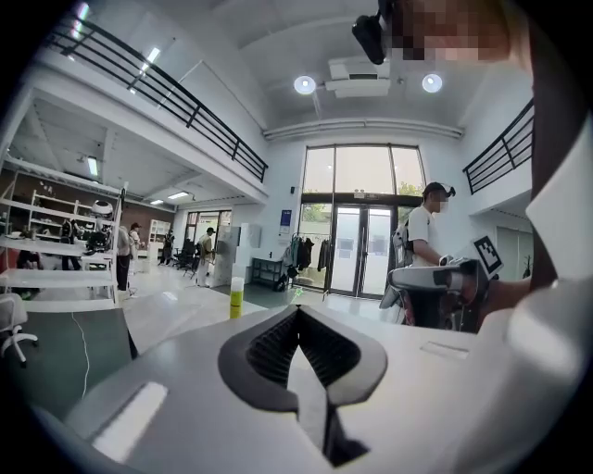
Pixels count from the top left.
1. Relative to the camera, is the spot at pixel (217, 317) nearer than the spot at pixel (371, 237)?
Yes.
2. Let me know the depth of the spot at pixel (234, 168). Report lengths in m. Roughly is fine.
Around 2.8 m.
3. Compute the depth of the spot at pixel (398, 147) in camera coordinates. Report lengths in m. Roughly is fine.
Around 3.2 m.
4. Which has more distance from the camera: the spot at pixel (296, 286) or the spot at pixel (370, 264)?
The spot at pixel (296, 286).
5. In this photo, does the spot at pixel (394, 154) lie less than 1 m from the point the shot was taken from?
No.
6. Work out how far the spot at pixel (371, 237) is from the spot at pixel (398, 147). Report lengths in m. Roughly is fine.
Around 3.0 m.
